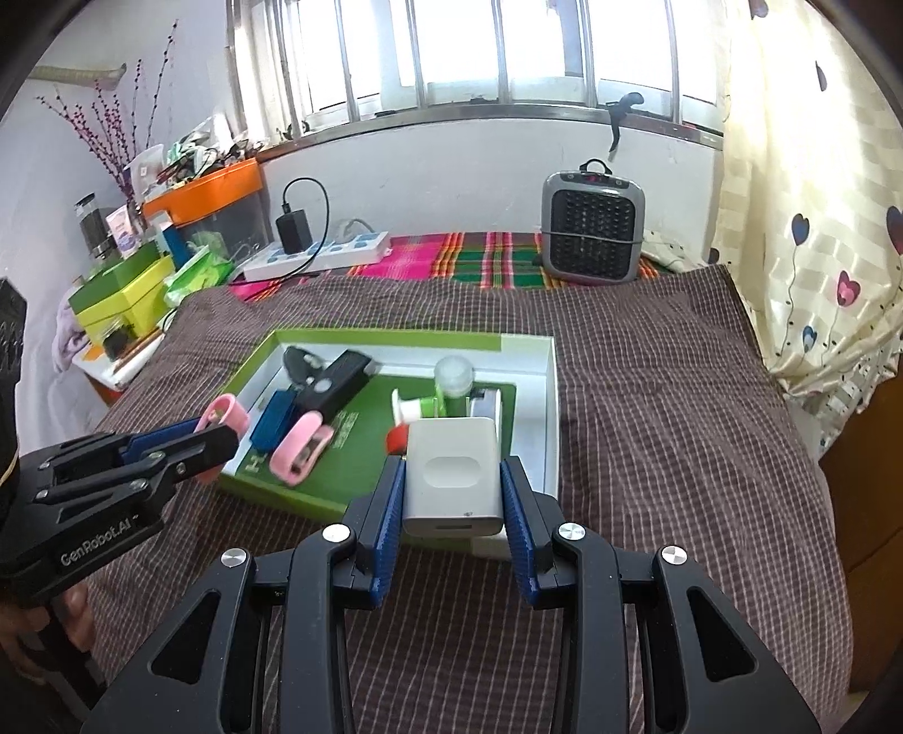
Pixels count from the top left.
| the white charger block width, estimated (centimetres) | 3.0 |
| the pink clip or the white charger block in front | white charger block |
